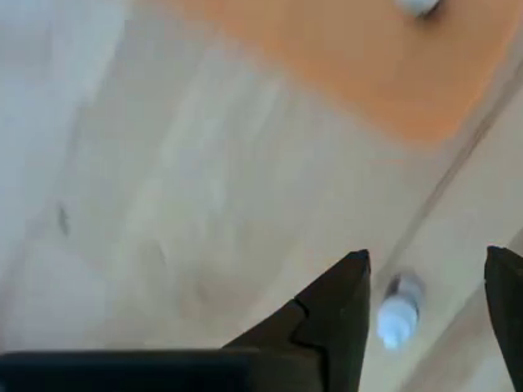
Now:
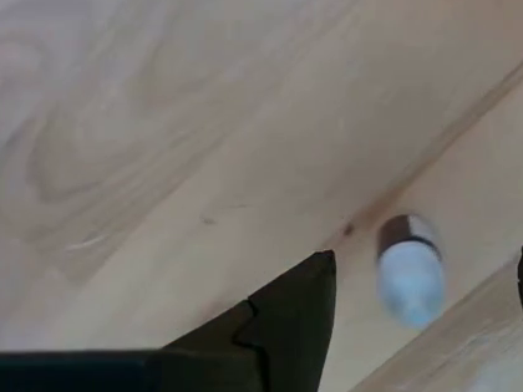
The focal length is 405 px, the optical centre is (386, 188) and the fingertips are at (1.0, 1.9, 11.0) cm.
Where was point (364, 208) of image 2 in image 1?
[377, 271]
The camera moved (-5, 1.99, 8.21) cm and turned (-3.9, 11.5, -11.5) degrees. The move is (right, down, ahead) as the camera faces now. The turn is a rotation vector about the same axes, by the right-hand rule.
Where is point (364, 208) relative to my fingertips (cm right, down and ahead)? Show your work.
In image 1: (377, 271)
Lens distortion: small
Corrected for the turn = (377, 271) rotated by (3.9, -11.5, 11.5) degrees = (281, 233)
Shift in x = 281 - 364 = -83 px
Pixels from centre = 281 - 386 = -105 px
Depth = (focal length * move right - pixels from centre * move ahead) / shift = (405 * (-5) - (-105) * 8.21) / (-83) = (-2025 - (-862.05)) / (-83) = -1162.95 / (-83) = 14.0 cm
Right of the camera = (x - centre x) * depth / focal length = (364 - 386) * 14.0 / 405 = -0.8 cm
Down from the camera = (y - centre y) * depth / focal length = (208 - 188) * 14.0 / 405 = 0.7 cm
Offset = (right, down, depth) - fingertips = (-0.8, 0.7, 14.0) - (1.0, 1.9, 11.0) = (-1.8, -1.2, 3.0) cm
Between the fingers? no
